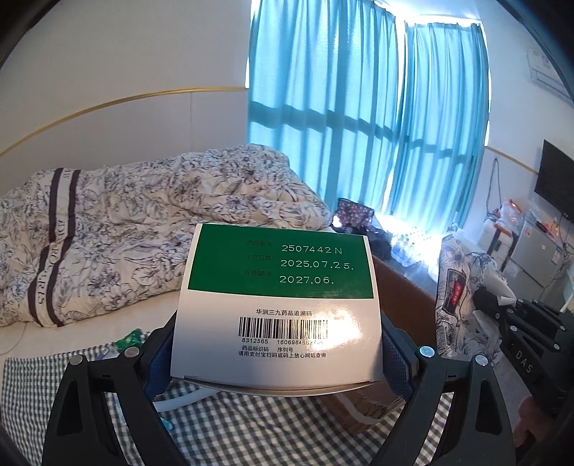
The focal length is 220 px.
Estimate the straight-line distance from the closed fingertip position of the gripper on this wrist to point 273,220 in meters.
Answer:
0.50

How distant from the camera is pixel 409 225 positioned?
2.03 m

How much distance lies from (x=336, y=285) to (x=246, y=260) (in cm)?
4.1

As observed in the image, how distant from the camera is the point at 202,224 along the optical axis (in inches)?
4.21

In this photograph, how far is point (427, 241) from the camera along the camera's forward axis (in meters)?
1.54

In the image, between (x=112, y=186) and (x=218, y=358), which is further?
(x=112, y=186)

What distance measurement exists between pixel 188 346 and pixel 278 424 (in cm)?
32.1

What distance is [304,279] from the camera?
0.313 feet

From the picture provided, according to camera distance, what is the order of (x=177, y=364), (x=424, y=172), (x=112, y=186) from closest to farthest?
(x=177, y=364) < (x=112, y=186) < (x=424, y=172)

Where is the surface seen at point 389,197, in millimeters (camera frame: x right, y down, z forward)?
(1191, -522, 2133)

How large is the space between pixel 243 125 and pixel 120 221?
0.87 meters

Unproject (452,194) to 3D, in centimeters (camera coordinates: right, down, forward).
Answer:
(155.7, -46.5, 148.0)

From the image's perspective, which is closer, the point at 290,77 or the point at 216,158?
the point at 216,158

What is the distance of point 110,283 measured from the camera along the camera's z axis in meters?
0.43

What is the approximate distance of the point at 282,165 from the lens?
2.738 ft

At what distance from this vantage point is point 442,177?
5.057 ft

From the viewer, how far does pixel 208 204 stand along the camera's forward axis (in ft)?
2.19

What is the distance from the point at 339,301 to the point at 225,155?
0.86 metres

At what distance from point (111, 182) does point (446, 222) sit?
2.42 m

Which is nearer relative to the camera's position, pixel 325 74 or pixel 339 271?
pixel 339 271

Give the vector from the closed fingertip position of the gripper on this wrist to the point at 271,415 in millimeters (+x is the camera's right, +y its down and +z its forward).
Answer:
(-11, 246, 156)

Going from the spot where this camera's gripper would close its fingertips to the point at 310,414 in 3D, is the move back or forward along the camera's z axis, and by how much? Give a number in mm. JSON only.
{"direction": "forward", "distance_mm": 158}

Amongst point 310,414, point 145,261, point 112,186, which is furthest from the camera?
point 112,186

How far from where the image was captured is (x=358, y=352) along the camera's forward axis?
0.08m

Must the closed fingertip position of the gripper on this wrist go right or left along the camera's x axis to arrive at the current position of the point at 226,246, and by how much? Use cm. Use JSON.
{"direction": "left", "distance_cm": 2.4}

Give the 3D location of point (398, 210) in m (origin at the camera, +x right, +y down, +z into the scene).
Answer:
(1.301, -0.381, 2.130)

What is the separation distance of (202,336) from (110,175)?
99.2 cm
